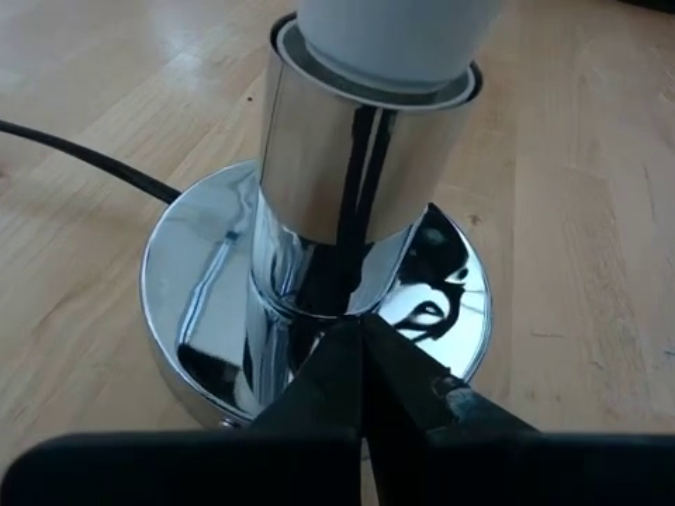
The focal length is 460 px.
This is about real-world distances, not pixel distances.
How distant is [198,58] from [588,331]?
23.8 centimetres

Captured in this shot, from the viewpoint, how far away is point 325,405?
0.06 meters

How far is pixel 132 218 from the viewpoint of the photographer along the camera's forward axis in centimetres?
17.9

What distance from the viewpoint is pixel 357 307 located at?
0.372 feet

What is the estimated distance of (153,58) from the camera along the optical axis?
24.8 cm

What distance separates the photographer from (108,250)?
0.17m

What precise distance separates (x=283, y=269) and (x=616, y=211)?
7.68 inches

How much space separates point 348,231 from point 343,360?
2.7 cm

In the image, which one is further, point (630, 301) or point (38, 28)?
point (38, 28)

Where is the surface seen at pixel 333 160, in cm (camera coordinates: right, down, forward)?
(-0.1, -1.7, 8.3)

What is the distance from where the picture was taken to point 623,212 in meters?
0.23

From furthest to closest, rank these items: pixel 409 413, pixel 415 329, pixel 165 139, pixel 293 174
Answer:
pixel 165 139 > pixel 415 329 > pixel 293 174 > pixel 409 413

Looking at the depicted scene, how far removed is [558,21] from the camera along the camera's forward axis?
0.36m

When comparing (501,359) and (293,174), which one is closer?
(293,174)

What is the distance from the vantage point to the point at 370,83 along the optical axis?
0.08 m

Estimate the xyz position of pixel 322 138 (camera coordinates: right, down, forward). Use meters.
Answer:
(-0.003, -0.020, 0.080)

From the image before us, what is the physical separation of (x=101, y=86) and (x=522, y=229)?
217 mm

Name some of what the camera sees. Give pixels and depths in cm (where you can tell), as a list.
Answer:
- round chrome disc (201, 323)
- black cord (6, 128)
- chrome socket tube (349, 155): 8.2 cm
